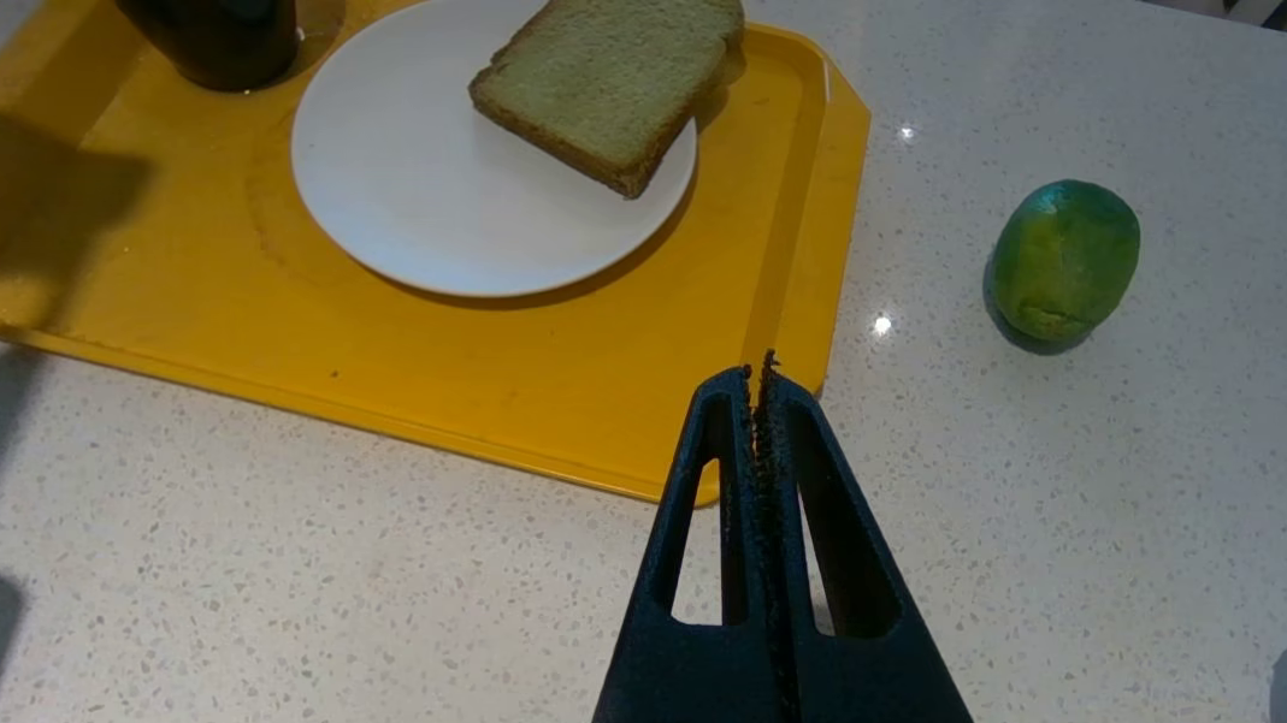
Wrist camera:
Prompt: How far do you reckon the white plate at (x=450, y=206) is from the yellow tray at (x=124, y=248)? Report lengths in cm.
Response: ~16.4 centimeters.

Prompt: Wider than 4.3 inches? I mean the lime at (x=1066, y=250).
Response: No.

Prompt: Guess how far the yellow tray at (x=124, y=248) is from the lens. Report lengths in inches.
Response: ~15.0 inches.

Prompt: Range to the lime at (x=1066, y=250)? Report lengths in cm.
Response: ~34.3 centimeters.

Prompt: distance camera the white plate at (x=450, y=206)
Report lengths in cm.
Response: ~37.4 centimeters.

